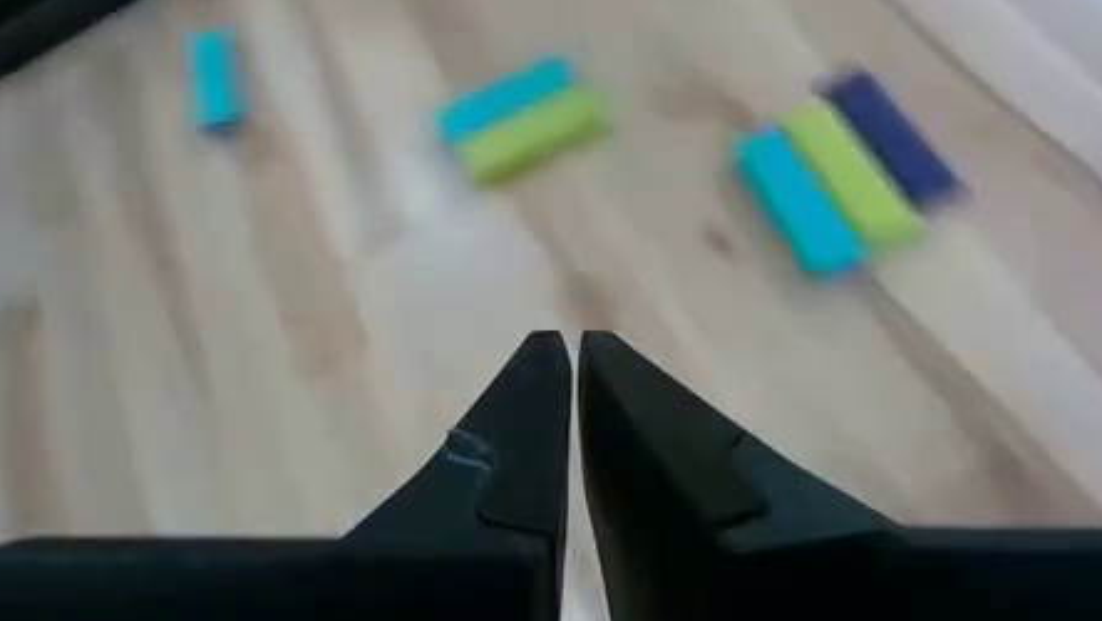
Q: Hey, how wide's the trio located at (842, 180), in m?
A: 0.078 m
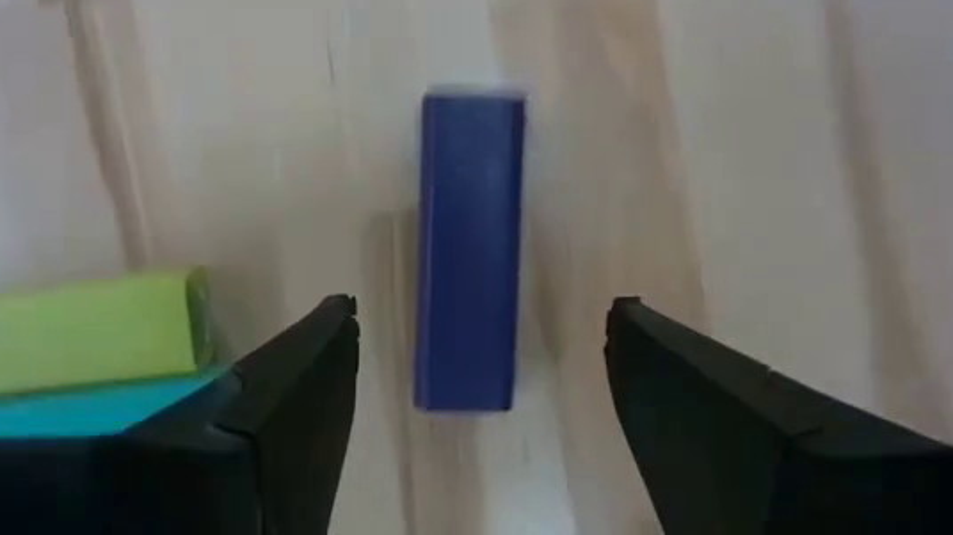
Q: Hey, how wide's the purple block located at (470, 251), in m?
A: 0.023 m
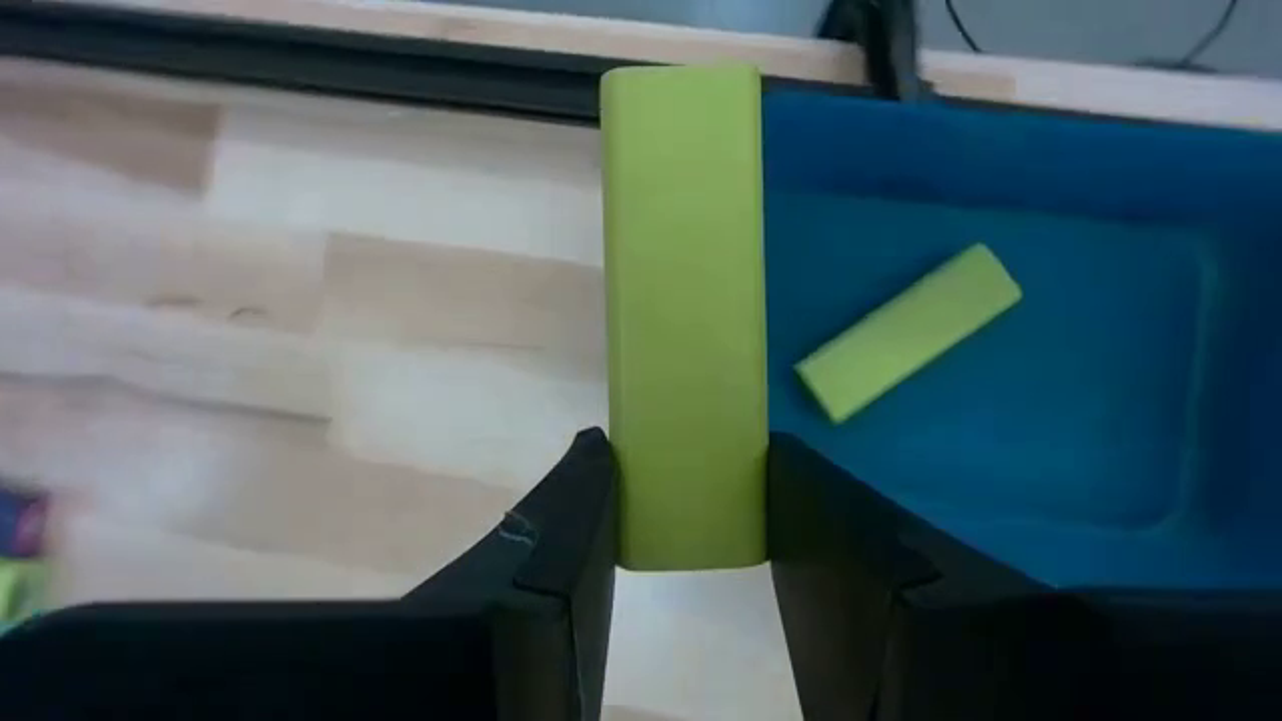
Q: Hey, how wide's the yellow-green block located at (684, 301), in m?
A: 0.023 m
